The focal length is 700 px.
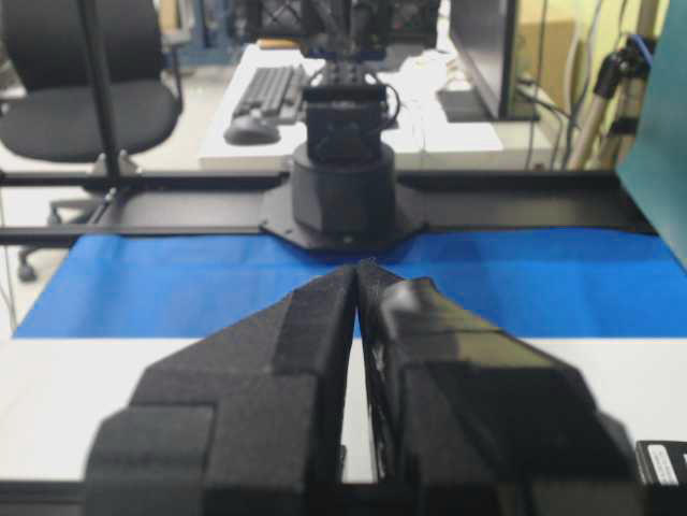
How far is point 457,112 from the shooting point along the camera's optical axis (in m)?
1.290

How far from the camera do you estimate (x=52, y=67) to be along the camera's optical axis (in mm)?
1995

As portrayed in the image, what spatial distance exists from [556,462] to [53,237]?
74.4 centimetres

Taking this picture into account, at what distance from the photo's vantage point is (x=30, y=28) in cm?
192.7

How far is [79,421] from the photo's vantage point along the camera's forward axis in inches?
18.71

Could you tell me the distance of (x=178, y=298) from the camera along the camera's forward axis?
0.620m

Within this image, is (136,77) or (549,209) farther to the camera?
(136,77)

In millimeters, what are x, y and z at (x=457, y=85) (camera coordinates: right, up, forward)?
(245, 376, 1439)

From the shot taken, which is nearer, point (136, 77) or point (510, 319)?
point (510, 319)

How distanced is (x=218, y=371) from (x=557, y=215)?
70.6 centimetres

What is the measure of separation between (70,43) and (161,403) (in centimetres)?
213.0

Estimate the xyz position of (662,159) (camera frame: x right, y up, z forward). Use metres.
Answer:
(0.303, 0.102, 0.653)

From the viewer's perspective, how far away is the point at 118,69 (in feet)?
6.564

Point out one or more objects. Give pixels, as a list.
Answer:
- office chair (87, 97)

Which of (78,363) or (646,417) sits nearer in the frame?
(646,417)

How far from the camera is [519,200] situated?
0.780 m

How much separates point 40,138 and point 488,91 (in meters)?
1.240

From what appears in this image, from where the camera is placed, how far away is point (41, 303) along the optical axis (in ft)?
2.021
